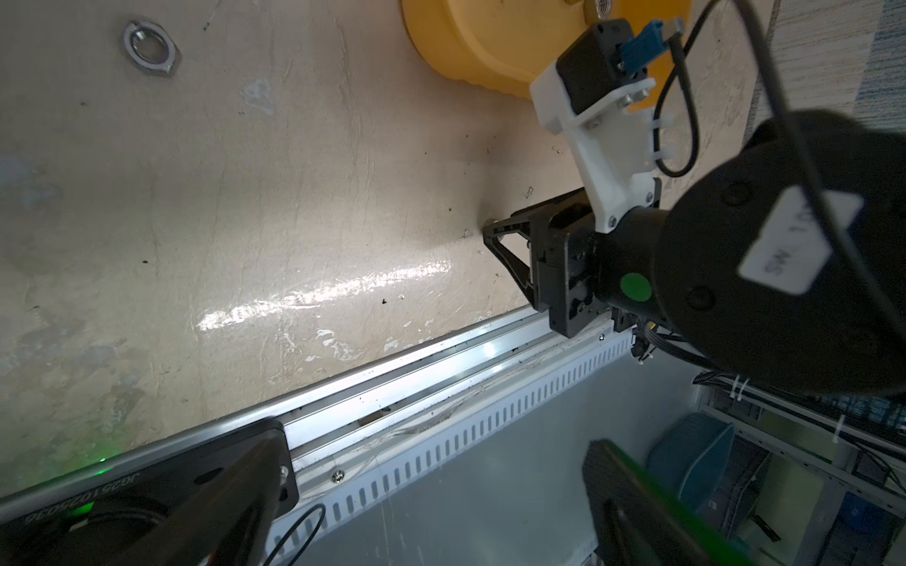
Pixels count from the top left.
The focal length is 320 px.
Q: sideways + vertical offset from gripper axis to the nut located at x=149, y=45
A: left: 13.4cm, up: 11.1cm
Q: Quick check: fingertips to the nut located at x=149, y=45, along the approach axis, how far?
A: ~11.3cm
